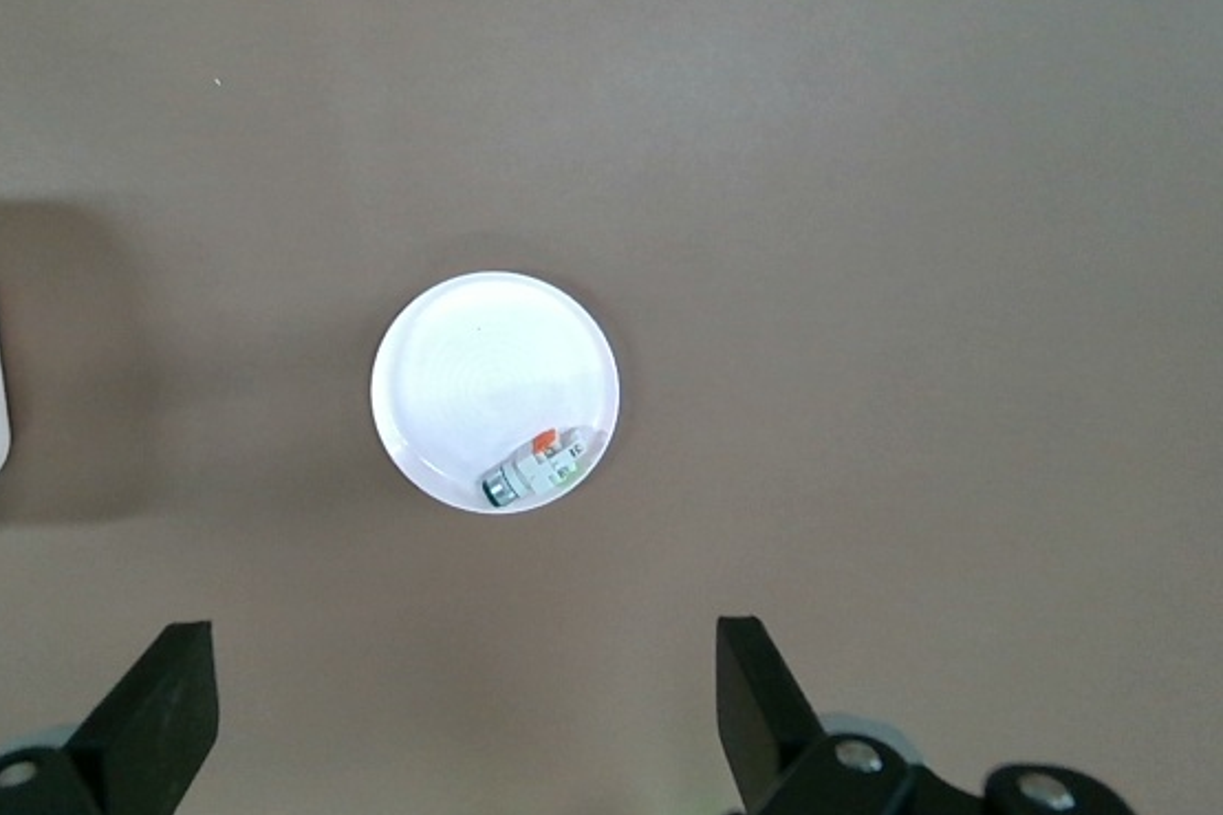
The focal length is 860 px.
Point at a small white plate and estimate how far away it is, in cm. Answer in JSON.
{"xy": [496, 360], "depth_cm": 64.4}
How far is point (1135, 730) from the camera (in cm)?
68.2
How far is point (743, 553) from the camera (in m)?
0.667
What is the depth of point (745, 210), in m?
0.625
